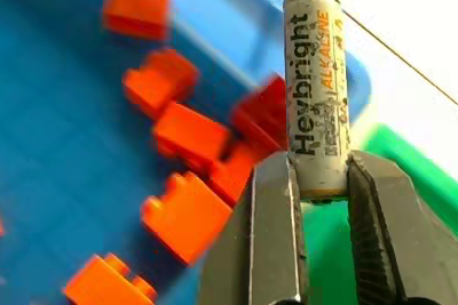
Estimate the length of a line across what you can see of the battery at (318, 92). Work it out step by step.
Actual size: about 1.4 cm
Endpoints: (286, 94), (347, 92)
Size in the image = sqrt((347 - 286)^2 + (94 - 92)^2) = 61 px
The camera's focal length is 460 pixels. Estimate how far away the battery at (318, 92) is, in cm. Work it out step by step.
Distance from the camera = focal length * actual size / size in the image = 460 * 1.4 / 61 = 10.6 cm
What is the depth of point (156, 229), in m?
0.192
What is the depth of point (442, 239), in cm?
6.7
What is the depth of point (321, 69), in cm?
10.0
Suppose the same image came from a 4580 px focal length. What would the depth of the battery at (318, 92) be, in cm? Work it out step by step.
Distance from the camera = focal length * actual size / size in the image = 4580 * 1.4 / 61 = 105.1 cm
